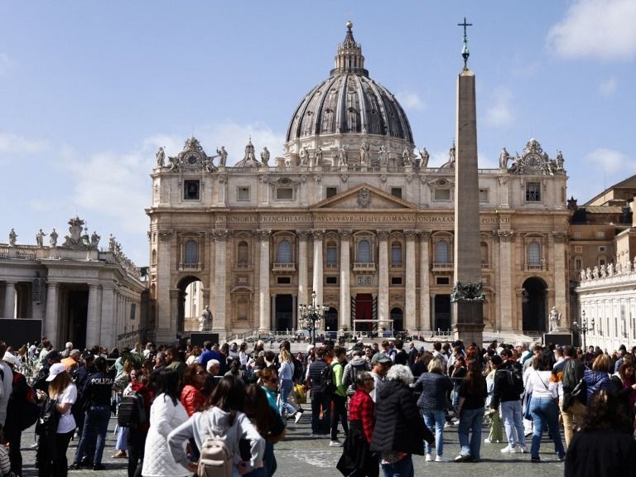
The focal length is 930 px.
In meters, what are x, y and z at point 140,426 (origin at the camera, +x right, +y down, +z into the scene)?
(-2.02, 2.13, 10.65)

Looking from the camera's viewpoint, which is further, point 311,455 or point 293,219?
point 293,219

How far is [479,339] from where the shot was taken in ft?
91.0

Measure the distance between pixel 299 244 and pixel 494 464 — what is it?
60815 millimetres

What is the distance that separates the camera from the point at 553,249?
74083 mm

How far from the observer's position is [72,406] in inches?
486

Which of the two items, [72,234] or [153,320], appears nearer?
[72,234]

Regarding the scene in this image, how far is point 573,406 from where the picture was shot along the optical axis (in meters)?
12.5

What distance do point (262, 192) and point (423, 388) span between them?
61.4m

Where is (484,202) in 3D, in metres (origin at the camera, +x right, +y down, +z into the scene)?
(13.43, -2.90, 74.31)

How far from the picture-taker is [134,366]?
16.3 m

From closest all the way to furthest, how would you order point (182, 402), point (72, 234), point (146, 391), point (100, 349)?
point (182, 402) → point (146, 391) → point (100, 349) → point (72, 234)

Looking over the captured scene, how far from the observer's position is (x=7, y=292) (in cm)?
4646

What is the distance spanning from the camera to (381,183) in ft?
243

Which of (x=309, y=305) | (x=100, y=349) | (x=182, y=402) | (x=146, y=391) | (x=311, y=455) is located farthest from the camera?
(x=309, y=305)

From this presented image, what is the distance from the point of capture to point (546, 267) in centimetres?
7398

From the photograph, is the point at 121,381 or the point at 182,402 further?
the point at 121,381

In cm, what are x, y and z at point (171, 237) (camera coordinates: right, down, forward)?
(-1166, -10, 7437)

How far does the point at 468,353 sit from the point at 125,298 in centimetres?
4841

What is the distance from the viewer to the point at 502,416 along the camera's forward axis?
14625 millimetres

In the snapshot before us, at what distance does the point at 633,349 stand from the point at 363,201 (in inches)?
2153

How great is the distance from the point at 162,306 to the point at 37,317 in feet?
84.5

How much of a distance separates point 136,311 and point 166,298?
11.4ft
